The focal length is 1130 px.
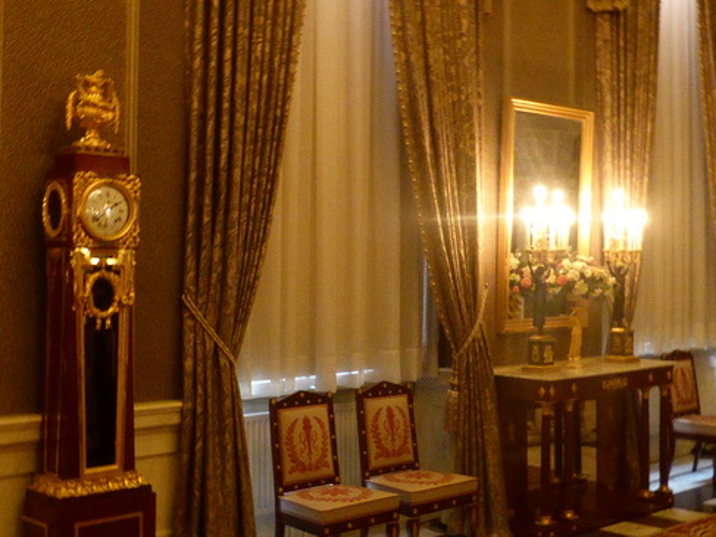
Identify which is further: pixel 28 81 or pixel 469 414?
pixel 469 414

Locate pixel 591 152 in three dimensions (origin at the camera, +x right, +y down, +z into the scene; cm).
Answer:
(161, -80, 764)

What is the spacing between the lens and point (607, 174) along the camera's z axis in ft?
25.4

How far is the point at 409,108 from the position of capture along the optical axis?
6.35 m

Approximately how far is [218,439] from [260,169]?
131cm

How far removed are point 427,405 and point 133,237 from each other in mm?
2618

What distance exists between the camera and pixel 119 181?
4745 millimetres

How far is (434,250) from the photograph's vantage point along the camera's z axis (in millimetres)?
6472

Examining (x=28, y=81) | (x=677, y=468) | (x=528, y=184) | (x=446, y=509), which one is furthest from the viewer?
(x=677, y=468)

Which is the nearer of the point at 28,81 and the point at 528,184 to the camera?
the point at 28,81

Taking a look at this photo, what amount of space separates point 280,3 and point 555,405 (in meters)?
2.84

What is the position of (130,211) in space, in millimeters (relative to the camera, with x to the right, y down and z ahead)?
(-957, -244, 4788)

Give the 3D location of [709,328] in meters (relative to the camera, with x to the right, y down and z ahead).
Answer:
(2.87, 0.49, 9.10)

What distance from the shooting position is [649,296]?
8551 mm

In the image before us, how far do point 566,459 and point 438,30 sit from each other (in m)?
2.68

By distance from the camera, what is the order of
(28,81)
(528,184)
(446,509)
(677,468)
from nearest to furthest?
(28,81) → (446,509) → (528,184) → (677,468)

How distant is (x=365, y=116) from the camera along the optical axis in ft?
21.2

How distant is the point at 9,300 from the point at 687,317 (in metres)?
5.80

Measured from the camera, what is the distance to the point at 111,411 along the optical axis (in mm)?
4809

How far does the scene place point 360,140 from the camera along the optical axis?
21.1ft

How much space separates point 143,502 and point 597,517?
318 centimetres

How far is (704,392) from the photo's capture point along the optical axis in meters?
9.14

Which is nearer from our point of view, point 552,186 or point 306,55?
point 306,55
